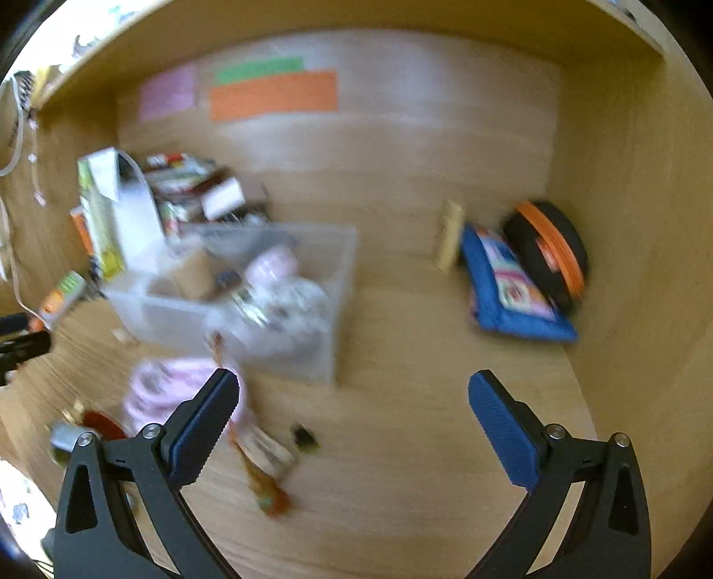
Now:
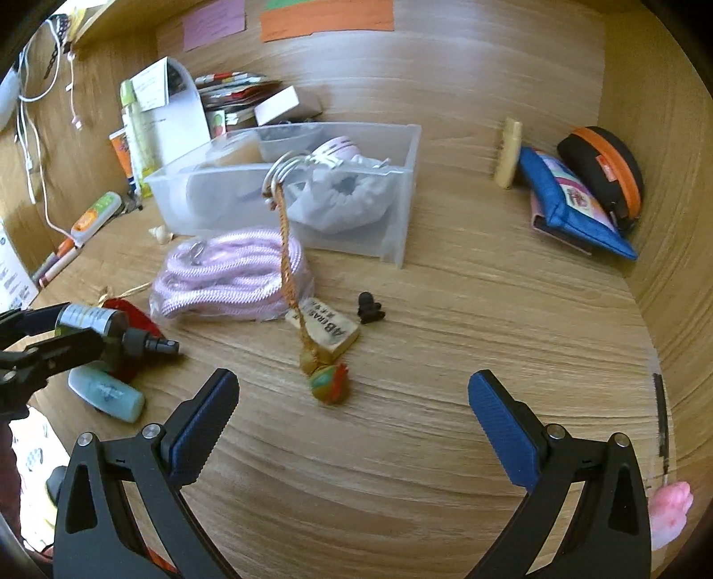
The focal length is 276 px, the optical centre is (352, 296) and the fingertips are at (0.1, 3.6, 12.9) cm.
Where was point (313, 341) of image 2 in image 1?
[257, 467]
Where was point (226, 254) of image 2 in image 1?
[181, 383]
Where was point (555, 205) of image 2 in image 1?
[489, 306]
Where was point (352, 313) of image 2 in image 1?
[290, 441]
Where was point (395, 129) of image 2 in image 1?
[332, 233]
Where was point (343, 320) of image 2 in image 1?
[281, 450]
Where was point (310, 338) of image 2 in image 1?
[254, 464]
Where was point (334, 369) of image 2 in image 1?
[276, 492]
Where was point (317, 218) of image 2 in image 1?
[257, 344]
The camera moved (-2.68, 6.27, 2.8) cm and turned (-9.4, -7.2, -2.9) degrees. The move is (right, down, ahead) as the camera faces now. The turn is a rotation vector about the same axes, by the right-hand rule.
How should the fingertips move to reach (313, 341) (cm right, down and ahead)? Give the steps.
Match in image 1: (257, 467)
Lens distortion: too large to triangulate
Depth by eye ≈ 14.6 cm
Right of the camera = (x − centre x) × depth ÷ focal length = (313 − 352) × 14.6 ÷ 276 = -2.1 cm
Down from the camera = (y − centre y) × depth ÷ focal length = (341 − 296) × 14.6 ÷ 276 = 2.4 cm
Offset = (right, down, depth) − fingertips = (-2.1, 2.4, 14.6) − (0.1, 3.6, 12.9) = (-2.2, -1.2, 1.7) cm
Is that point where the fingertips would close? no
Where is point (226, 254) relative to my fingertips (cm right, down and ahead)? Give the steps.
Match in image 1: (181, 383)
Lens distortion: too large to triangulate
Depth by eye ≈ 19.1 cm
Right of the camera ≈ -9.5 cm
Down from the camera ≈ -3.2 cm
Offset = (right, down, depth) − fingertips = (-9.5, -3.2, 19.1) − (0.1, 3.6, 12.9) = (-9.6, -6.8, 6.2) cm
Is that point where the fingertips would close? no
